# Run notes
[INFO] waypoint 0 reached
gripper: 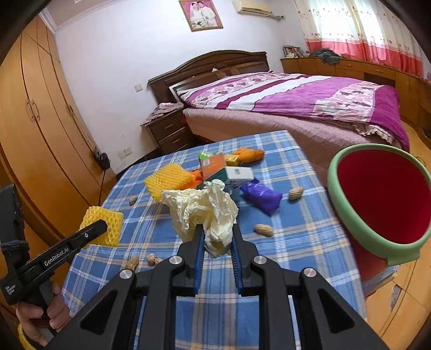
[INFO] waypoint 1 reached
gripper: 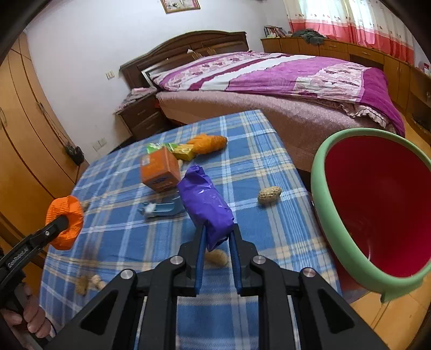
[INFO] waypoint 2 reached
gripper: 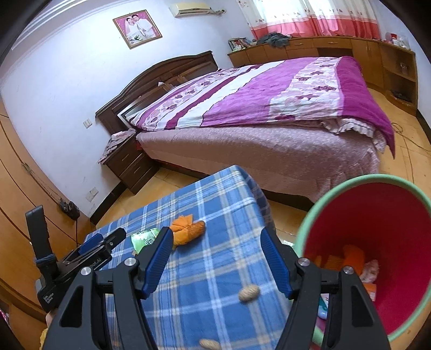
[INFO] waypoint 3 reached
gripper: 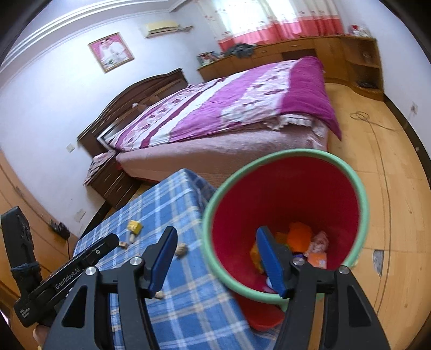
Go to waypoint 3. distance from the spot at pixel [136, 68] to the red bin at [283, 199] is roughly 2747 millimeters
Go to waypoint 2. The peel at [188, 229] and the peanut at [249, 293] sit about 139 millimeters from each other.
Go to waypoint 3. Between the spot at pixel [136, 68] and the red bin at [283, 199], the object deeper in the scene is the spot at pixel [136, 68].
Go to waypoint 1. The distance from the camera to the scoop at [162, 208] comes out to 214 millimeters.
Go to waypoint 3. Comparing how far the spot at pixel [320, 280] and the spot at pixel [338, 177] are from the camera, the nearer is the spot at pixel [320, 280].
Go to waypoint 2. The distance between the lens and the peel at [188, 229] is 259 millimeters.
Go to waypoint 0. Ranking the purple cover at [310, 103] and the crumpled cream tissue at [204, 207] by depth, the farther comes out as the purple cover.
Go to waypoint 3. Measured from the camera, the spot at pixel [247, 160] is 665 millimeters away.
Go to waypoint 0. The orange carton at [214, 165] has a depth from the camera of 291 millimeters.
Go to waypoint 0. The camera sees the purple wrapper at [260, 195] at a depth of 247 millimeters.
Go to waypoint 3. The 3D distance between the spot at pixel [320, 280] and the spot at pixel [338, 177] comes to 206 millimeters.
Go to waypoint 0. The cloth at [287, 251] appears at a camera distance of 185 millimeters.
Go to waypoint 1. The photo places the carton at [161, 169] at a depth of 207 millimeters.
